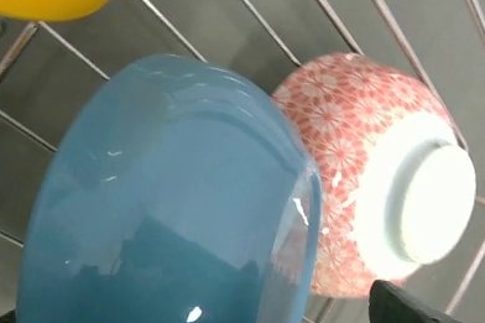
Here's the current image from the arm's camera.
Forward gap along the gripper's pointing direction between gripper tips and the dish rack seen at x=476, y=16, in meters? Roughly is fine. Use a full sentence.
Only counting the approach direction, the dish rack seen at x=476, y=16 is forward of the fingertip plane by 0.21 m.
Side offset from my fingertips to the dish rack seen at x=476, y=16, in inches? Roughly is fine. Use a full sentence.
I need to move sideways to line up with the dish rack seen at x=476, y=16, and the move is 6 in to the right.
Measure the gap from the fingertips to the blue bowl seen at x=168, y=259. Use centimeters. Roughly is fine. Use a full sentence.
The distance from the fingertips to the blue bowl seen at x=168, y=259 is 6 cm.
